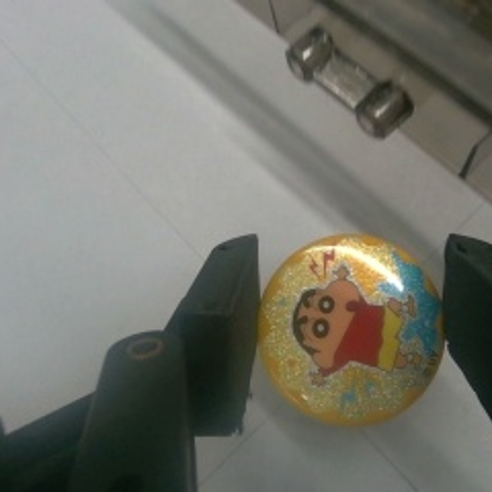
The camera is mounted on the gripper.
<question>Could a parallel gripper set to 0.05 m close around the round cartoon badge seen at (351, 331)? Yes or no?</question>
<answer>yes</answer>
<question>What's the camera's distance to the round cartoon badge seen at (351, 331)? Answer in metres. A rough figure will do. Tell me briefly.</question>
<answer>It's roughly 0.09 m from the lens.</answer>
